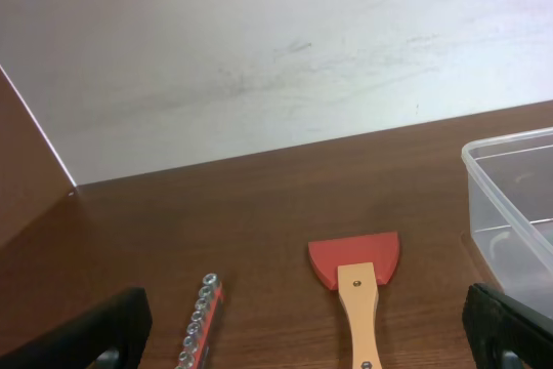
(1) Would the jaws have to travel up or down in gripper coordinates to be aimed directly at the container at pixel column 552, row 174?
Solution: Down
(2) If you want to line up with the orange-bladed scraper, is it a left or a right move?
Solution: Right
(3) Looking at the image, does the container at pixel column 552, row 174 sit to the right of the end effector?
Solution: Yes
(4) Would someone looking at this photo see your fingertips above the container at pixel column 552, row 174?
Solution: No
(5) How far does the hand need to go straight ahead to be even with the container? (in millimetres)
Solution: 207 millimetres
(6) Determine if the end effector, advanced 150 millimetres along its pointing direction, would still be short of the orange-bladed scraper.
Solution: Yes
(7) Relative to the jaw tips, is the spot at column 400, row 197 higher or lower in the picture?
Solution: Higher
